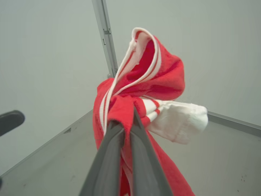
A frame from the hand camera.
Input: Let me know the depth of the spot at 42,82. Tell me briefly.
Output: The depth is 0.590 metres.
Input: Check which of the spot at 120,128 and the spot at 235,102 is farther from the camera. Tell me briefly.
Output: That's the spot at 235,102.
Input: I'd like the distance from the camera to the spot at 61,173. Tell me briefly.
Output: 0.624 metres.
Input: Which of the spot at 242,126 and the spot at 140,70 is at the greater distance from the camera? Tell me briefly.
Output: That's the spot at 242,126.
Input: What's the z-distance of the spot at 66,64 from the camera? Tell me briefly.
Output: 0.653 metres from the camera.
